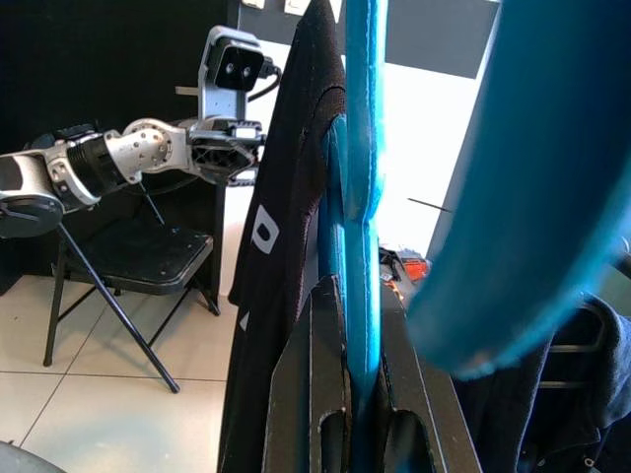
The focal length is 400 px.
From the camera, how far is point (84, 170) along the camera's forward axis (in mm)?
379

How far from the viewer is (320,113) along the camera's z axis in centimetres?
12.1

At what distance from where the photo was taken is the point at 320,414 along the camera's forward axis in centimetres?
6.1

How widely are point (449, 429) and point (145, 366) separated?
4.206ft

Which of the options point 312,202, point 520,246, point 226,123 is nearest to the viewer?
point 520,246

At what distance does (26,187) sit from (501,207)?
16.27 inches

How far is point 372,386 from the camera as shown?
0.069m

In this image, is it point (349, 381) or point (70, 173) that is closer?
point (349, 381)

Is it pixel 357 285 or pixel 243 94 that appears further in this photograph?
pixel 243 94

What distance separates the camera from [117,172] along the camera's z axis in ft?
1.286

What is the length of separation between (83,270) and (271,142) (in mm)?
976

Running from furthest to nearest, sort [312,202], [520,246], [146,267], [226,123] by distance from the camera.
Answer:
[146,267] → [226,123] → [312,202] → [520,246]

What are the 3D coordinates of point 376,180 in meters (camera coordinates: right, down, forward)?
(0.010, -0.008, 0.065)

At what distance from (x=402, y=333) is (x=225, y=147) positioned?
1.041ft

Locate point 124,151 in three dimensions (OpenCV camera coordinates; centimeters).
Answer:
(-18.6, -7.5, 38.6)

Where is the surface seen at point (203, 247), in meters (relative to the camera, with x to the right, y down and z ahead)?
(-0.328, 0.061, 1.172)

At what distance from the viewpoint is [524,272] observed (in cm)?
4.8

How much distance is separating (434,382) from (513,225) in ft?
0.105

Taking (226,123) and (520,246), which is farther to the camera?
(226,123)

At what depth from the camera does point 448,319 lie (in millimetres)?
61

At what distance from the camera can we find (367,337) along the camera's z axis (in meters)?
0.068

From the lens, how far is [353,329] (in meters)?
0.069
